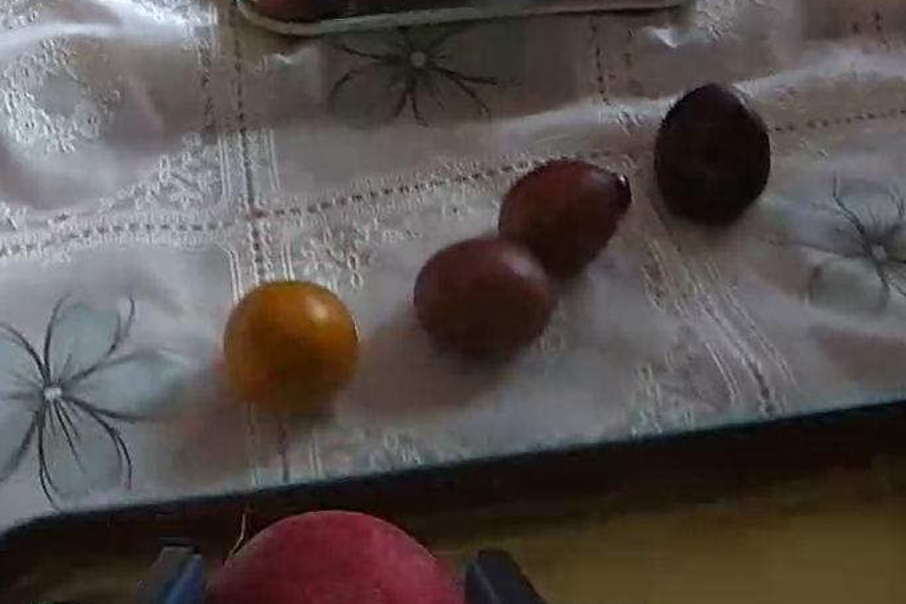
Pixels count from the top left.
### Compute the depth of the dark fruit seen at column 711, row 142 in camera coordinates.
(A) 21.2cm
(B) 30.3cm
(B) 30.3cm

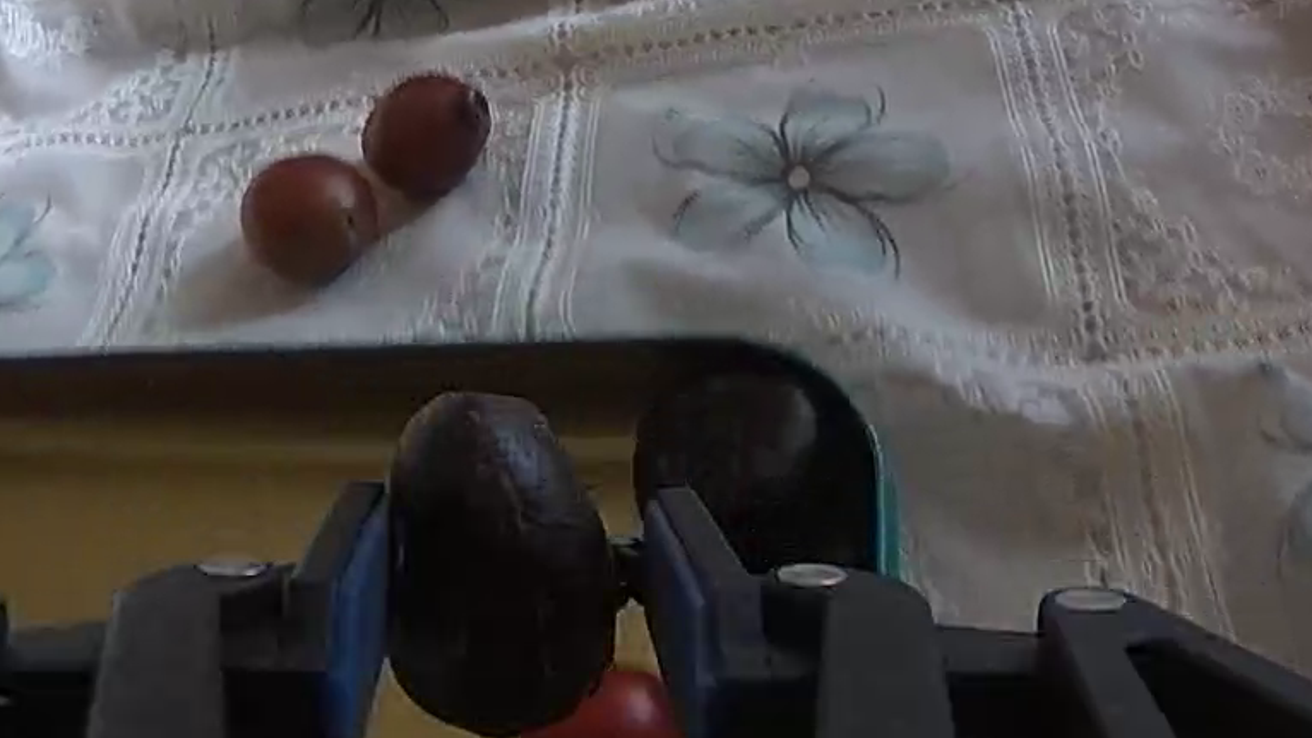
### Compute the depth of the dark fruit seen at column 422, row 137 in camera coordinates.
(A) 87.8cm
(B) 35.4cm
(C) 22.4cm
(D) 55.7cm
(B) 35.4cm

